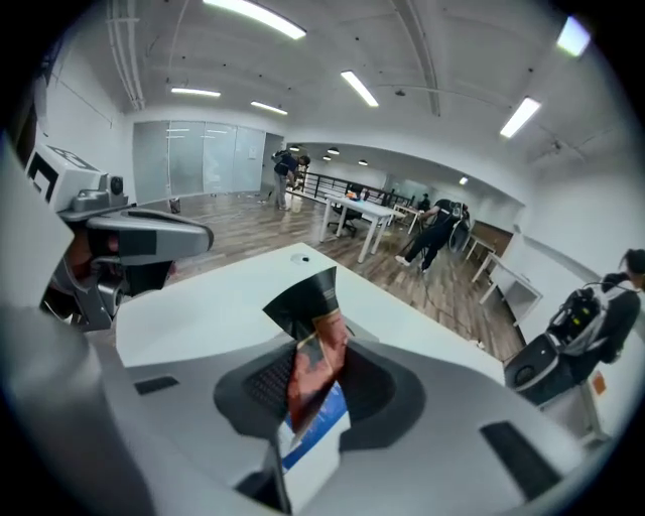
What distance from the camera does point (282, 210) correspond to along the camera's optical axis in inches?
140.78

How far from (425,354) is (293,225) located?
2863mm

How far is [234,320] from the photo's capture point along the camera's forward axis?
0.845ft

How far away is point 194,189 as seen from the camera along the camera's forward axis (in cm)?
351.7

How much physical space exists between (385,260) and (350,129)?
4.07 m

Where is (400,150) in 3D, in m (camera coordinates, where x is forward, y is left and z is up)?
(3.151, -1.958, 2.840)

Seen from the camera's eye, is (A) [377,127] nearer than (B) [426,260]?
No

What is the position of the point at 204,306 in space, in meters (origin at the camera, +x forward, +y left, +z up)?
(0.261, 0.248, -0.094)

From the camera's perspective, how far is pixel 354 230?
295.1 cm

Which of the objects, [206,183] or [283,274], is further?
[206,183]

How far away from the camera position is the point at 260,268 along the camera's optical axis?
407 millimetres

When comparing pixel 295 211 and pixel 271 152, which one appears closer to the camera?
pixel 295 211

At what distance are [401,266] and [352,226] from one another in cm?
126.0

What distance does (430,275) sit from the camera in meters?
2.25

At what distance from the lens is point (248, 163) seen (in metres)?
4.34

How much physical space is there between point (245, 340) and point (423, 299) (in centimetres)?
200.9

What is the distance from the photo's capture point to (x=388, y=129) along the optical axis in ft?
10.04

